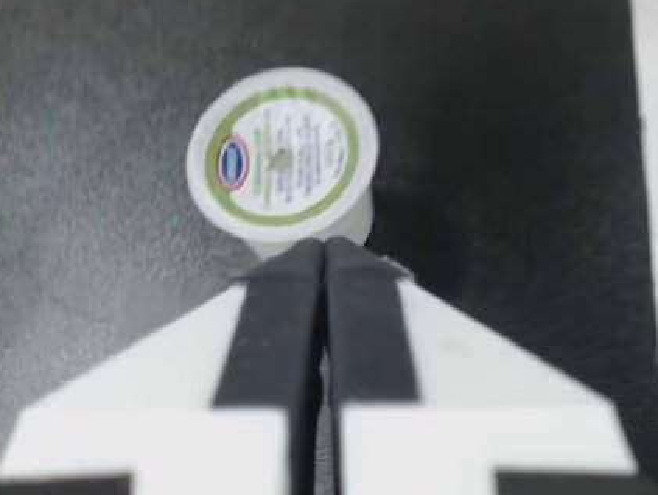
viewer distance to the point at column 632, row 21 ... 30.2 cm
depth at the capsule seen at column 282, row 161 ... 25.5 cm
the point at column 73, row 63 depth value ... 32.9 cm
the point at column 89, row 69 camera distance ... 32.7 cm
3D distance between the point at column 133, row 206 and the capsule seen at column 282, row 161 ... 6.6 cm
